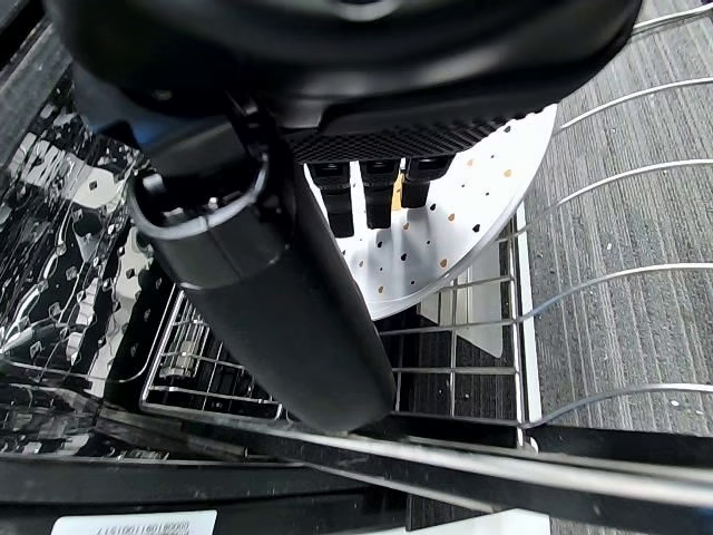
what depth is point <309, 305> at 0.065 m from the camera.
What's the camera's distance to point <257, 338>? Looks like 0.066 m.
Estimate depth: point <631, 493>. Approximately 0.106 m.
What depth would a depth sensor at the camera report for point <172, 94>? The camera is 0.046 m from point <172, 94>.
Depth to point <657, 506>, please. Close to 0.101 m.
